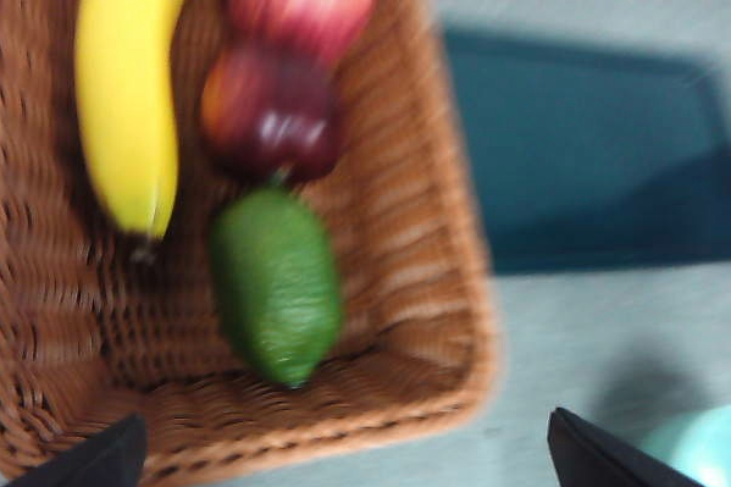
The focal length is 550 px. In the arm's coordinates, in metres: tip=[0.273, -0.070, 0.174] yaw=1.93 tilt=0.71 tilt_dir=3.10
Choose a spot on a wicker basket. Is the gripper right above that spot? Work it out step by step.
Wicker basket: at (87, 338)
Going straight down, the gripper lands at: (277, 438)
Gap right in the image ~ -0.073 m
Gap up in the image ~ 0.041 m
Image right, in the arm's axes = (cos(yaw), sin(yaw)) = (cos(1.93), sin(1.93)) = (-0.352, 0.936)
Image up, in the arm's axes = (-sin(yaw), cos(yaw)) = (-0.936, -0.352)
Move = gap right * image right + gap up * image up = -0.073 * (-0.352, 0.936) + 0.041 * (-0.936, -0.352) = (-0.013, -0.083) m
Goal = tip + move = (0.273, -0.070) + (-0.013, -0.083) = (0.260, -0.153) m
Distance to move = sqrt((-0.013)**2 + (-0.083)**2) = 0.084 m
Lined up (within 0.02 m)? 0.084 >= 0.02, so no
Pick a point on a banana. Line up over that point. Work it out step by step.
Banana: at (122, 36)
Going straight down, the gripper lands at: (277, 438)
Gap right in the image ~ -0.070 m
Gap up in the image ~ 0.164 m
Image right, in the arm's axes = (cos(yaw), sin(yaw)) = (cos(1.93), sin(1.93)) = (-0.352, 0.936)
Image up, in the arm's axes = (-sin(yaw), cos(yaw)) = (-0.936, -0.352)
Move = gap right * image right + gap up * image up = -0.070 * (-0.352, 0.936) + 0.164 * (-0.936, -0.352) = (-0.129, -0.123) m
Goal = tip + move = (0.273, -0.070) + (-0.129, -0.123) = (0.144, -0.193) m
Distance to move = sqrt((-0.129)**2 + (-0.123)**2) = 0.178 m
Lined up to begin with (within 0.02 m)? 0.178 >= 0.02, so no
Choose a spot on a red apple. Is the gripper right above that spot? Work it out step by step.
Red apple: at (320, 29)
Going straight down, the gripper lands at: (277, 438)
Gap right in the image ~ 0.013 m
Gap up in the image ~ 0.179 m
Image right, in the arm's axes = (cos(yaw), sin(yaw)) = (cos(1.93), sin(1.93)) = (-0.352, 0.936)
Image up, in the arm's axes = (-sin(yaw), cos(yaw)) = (-0.936, -0.352)
Move = gap right * image right + gap up * image up = 0.013 * (-0.352, 0.936) + 0.179 * (-0.936, -0.352) = (-0.172, -0.051) m
Goal = tip + move = (0.273, -0.070) + (-0.172, -0.051) = (0.101, -0.121) m
Distance to move = sqrt((-0.172)**2 + (-0.051)**2) = 0.179 m
Lined up (within 0.02 m)? 0.179 >= 0.02, so no
